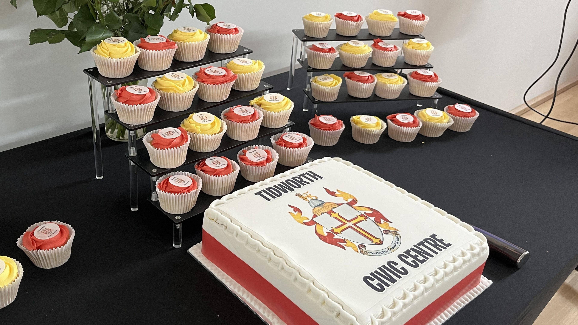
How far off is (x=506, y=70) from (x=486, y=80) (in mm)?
182

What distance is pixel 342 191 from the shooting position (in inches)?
42.5

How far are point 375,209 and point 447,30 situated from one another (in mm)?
1755

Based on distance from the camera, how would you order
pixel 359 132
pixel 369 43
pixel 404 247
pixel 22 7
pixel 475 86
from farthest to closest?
pixel 475 86 → pixel 369 43 → pixel 359 132 → pixel 22 7 → pixel 404 247

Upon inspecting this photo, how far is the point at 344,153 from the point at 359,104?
368mm

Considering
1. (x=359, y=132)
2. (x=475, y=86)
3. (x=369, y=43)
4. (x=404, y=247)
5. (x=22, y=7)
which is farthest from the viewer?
(x=475, y=86)

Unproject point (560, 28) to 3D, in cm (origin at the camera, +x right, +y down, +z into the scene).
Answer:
(171, -84, 327)

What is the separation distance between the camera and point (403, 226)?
3.25 feet

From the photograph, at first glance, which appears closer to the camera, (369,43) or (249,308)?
(249,308)

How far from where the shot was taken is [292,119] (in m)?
1.62

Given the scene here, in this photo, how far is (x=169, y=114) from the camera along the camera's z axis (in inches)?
45.0

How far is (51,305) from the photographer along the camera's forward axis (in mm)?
906

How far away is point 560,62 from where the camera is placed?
349 centimetres

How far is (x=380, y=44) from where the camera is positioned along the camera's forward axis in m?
1.66

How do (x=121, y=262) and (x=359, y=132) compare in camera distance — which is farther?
(x=359, y=132)

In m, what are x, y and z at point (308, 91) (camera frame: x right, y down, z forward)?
(0.06, -0.22, 1.65)

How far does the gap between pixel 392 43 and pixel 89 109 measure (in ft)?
4.18

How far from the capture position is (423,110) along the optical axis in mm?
1658

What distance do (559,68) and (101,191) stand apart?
3.29 m

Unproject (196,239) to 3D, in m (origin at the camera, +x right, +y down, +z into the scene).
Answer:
(-0.20, 0.16, 1.11)

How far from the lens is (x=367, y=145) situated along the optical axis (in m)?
1.56

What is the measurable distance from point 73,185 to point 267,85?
53 centimetres

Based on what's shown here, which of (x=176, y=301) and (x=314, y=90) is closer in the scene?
(x=176, y=301)
